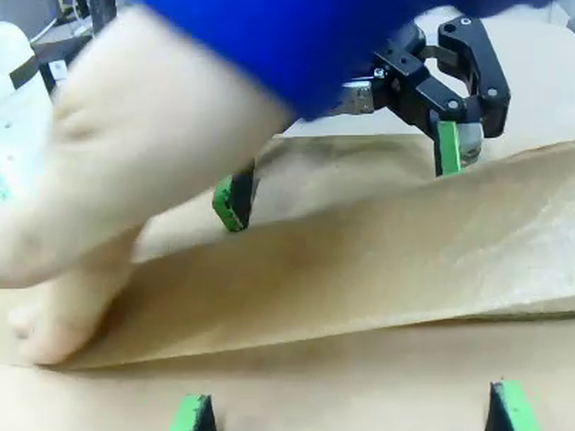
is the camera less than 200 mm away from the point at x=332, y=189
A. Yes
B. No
B
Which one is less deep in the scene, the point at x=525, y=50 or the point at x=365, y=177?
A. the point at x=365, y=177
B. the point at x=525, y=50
A
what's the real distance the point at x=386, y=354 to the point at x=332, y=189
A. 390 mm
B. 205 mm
B
